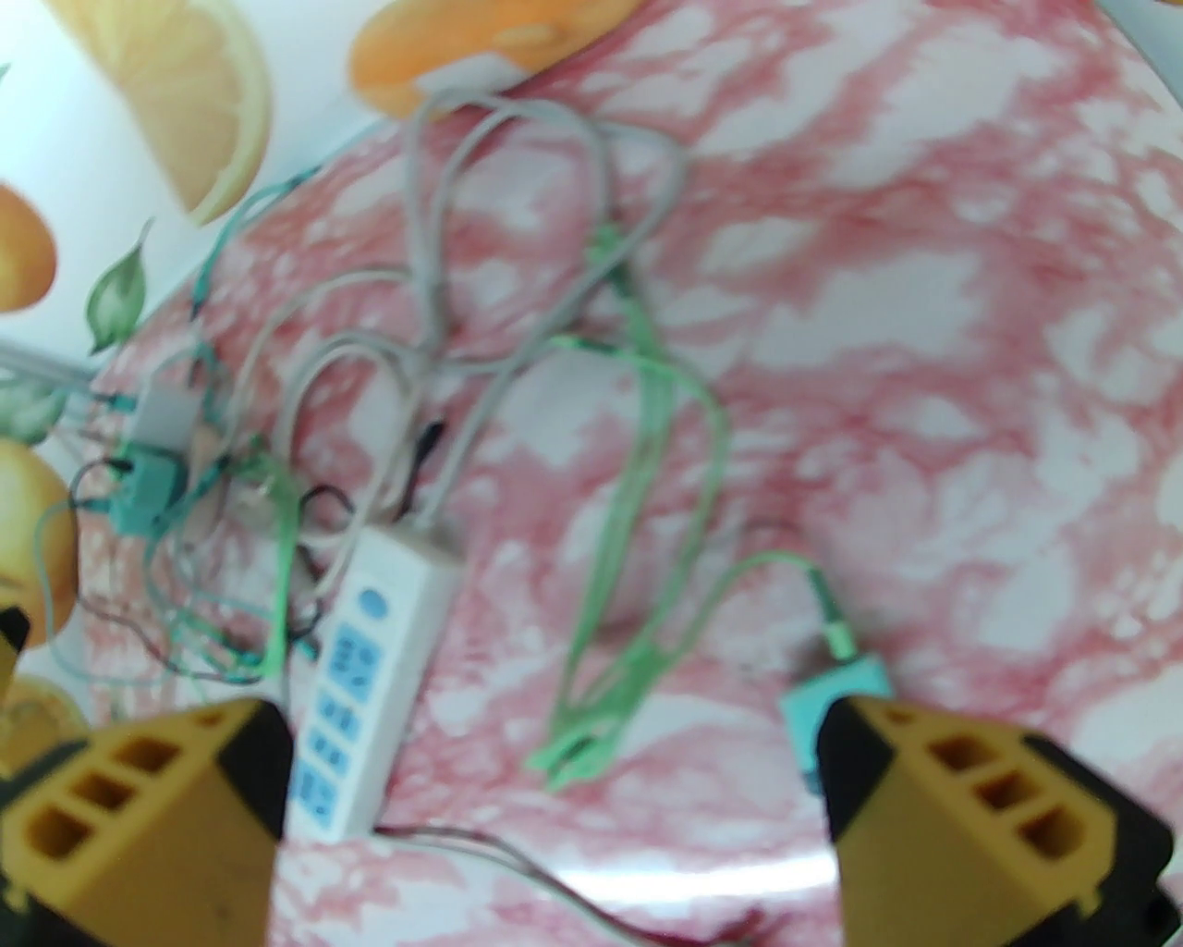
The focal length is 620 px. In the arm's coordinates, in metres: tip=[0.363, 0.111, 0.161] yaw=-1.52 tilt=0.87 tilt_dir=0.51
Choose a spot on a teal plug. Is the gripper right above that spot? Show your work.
Teal plug: pixel (807, 705)
Spot straight below the gripper: (749, 668)
Error right in the image: about 0.025 m
Error up in the image: about -0.012 m
Image right, in the arm's axes = (cos(yaw), sin(yaw)) = (cos(-1.52), sin(-1.52)) = (0.051, -0.999)
Image up, in the arm's axes = (-sin(yaw), cos(yaw)) = (0.999, 0.051)
Move = error right * image right + error up * image up = 0.025 * (0.051, -0.999) + (-0.012) * (0.999, 0.051) = (-0.011, -0.026) m
Goal = tip + move = (0.363, 0.111) + (-0.011, -0.026) = (0.352, 0.085) m
Length of the move = sqrt((-0.011)^2 + (-0.026)^2) = 0.028 m
Lined up (within 0.02 m)? 0.028 >= 0.02, so no
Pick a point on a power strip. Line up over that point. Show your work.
Power strip: pixel (400, 584)
Spot straight below the gripper: (749, 668)
Error right in the image: about -0.152 m
Error up in the image: about 0.040 m
Image right, in the arm's axes = (cos(yaw), sin(yaw)) = (cos(-1.52), sin(-1.52)) = (0.051, -0.999)
Image up, in the arm's axes = (-sin(yaw), cos(yaw)) = (0.999, 0.051)
Move = error right * image right + error up * image up = -0.152 * (0.051, -0.999) + 0.040 * (0.999, 0.051) = (0.032, 0.154) m
Goal = tip + move = (0.363, 0.111) + (0.032, 0.154) = (0.395, 0.265) m
Length of the move = sqrt(0.032^2 + 0.154^2) = 0.157 m
Already lined up (within 0.02 m)? 0.157 >= 0.02, so no
